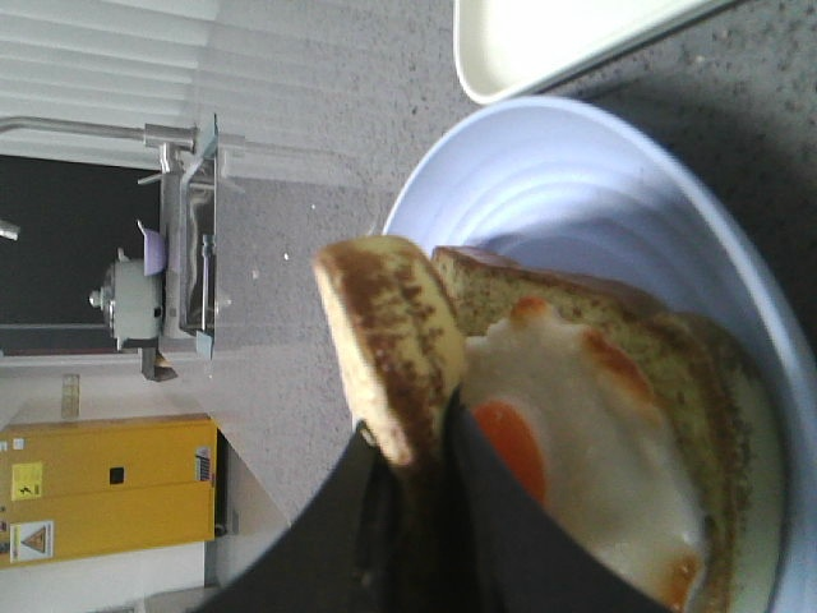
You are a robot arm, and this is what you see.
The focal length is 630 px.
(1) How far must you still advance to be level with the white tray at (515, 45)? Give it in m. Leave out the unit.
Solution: 0.146
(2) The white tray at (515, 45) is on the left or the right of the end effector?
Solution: right
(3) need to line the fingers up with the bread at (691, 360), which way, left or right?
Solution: right
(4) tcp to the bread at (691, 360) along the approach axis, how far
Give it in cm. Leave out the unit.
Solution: 2.1
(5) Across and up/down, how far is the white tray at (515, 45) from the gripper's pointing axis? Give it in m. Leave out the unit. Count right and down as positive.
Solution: 0.036, -0.074
